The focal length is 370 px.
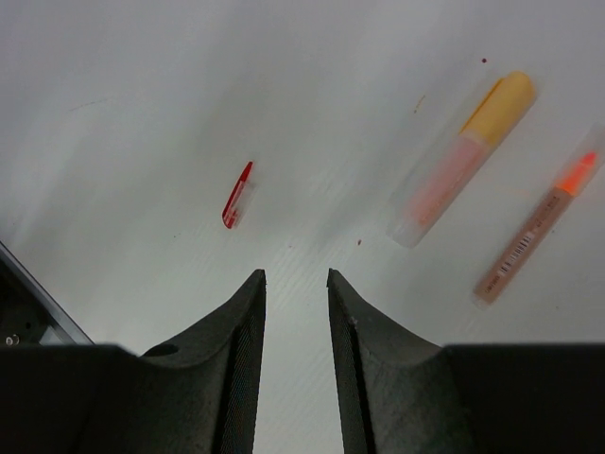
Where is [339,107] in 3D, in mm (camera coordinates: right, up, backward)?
(27, 84, -256)

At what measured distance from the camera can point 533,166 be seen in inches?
8.54

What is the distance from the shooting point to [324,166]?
10.16 inches

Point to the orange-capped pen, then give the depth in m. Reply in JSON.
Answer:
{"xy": [463, 156], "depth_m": 0.214}

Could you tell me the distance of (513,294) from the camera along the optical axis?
0.218 m

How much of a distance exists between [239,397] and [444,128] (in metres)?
0.210

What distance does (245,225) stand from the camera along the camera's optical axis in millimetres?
276

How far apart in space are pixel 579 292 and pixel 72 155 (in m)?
0.402

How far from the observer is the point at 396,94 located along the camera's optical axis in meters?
0.244

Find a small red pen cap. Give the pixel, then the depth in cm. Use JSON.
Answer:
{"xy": [236, 195], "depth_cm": 27.6}

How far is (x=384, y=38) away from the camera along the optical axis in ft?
0.813

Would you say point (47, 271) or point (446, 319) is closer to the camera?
point (446, 319)

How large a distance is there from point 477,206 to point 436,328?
3.15 inches

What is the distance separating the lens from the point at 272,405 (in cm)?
26.4

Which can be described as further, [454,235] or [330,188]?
[330,188]

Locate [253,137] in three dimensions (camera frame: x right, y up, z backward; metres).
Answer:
(-0.035, 0.067, -0.276)

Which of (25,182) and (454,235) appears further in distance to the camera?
(25,182)

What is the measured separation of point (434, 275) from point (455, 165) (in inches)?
2.71

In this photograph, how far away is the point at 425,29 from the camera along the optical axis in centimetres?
24.0
